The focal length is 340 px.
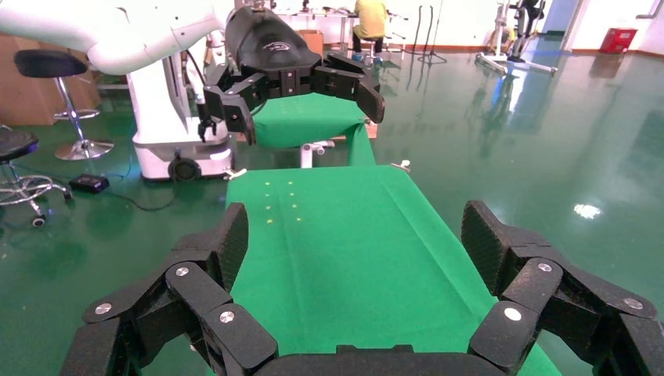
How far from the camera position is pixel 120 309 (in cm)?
8.6

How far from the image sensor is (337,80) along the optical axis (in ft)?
0.999

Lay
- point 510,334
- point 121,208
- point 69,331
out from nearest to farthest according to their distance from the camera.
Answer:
point 510,334
point 69,331
point 121,208

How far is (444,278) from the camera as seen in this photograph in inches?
28.40

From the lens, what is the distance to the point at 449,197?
6.890 ft

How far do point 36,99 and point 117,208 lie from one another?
5.227ft

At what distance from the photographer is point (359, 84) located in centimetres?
29.4

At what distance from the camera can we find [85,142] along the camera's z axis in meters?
2.320

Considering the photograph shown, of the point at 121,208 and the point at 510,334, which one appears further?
the point at 121,208

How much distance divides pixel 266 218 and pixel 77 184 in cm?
164.5

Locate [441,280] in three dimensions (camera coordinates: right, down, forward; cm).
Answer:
(22.5, 18.6, 71.9)

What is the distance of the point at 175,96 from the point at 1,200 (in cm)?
107.8

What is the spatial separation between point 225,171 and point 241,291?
1.565 meters

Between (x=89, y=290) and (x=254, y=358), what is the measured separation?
165.7 cm

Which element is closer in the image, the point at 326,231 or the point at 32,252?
the point at 326,231

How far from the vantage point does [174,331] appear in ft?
0.319

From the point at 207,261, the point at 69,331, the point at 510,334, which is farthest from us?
the point at 69,331

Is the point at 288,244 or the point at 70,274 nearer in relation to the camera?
the point at 288,244

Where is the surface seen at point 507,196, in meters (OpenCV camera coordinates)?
(1.074, 0.027, 2.114)

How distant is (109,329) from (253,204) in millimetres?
883

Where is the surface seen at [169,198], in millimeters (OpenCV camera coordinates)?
(-919, 38, 1898)

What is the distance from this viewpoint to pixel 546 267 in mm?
101

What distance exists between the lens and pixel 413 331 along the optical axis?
617mm
